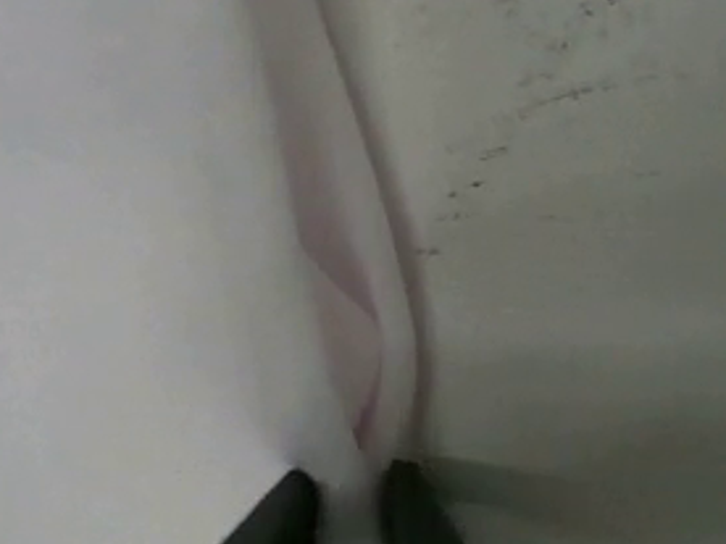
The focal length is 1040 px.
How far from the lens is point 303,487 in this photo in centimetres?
13.6

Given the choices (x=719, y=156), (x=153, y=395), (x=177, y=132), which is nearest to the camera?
(x=719, y=156)

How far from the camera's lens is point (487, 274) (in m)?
0.129

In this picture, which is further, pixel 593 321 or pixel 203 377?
pixel 203 377

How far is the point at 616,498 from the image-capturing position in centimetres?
12.6

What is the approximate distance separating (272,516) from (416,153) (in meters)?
0.048

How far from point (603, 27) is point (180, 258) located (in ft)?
0.241

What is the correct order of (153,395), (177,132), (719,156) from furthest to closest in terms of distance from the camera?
1. (153,395)
2. (177,132)
3. (719,156)

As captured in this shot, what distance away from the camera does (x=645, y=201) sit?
11.3 centimetres

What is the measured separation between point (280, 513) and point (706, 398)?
51 millimetres

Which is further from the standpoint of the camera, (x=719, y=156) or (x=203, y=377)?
(x=203, y=377)

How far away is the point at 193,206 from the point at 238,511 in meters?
0.050

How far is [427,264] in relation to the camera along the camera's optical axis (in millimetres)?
135

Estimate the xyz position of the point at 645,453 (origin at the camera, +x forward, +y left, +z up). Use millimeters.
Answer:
(122, -34, -22)

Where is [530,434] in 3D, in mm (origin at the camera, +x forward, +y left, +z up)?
(132, -22, -21)

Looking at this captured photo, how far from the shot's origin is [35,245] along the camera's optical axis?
180 mm

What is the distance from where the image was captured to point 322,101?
0.436 feet

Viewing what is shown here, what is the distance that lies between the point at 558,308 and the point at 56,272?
9.4 cm

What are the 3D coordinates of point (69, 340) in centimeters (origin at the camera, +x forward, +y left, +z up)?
(18.2, 5.1, -1.2)

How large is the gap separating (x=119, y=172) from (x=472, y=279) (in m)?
0.060

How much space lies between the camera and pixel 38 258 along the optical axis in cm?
18.1

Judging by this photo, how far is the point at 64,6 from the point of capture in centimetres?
15.4

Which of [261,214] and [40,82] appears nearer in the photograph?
[261,214]
